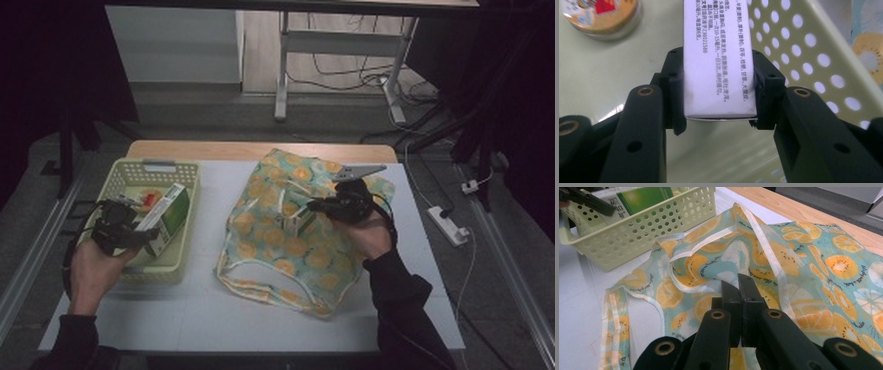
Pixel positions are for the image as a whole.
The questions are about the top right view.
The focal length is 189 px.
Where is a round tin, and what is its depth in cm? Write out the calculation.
Position in the image: (601, 5)
Edges: (562, 8), (640, 8)
Size in the image = 640 − 562 = 78 px
Actual size ≈ 6.8 cm
Depth = focal length × actual size / size in the image = 189 × 6.8 / 78 = 16.5 cm
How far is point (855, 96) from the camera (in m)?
0.106
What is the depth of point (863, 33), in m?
0.165
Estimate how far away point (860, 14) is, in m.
0.165
